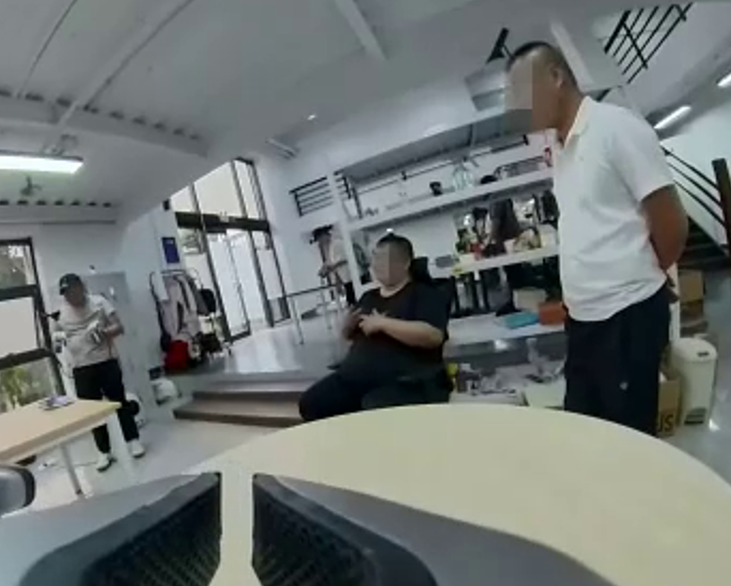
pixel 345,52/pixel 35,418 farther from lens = pixel 345,52
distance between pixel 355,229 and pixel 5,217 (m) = 3.70
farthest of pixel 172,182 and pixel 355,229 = pixel 172,182
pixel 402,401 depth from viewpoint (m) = 1.41
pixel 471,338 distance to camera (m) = 2.07
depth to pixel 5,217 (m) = 1.99
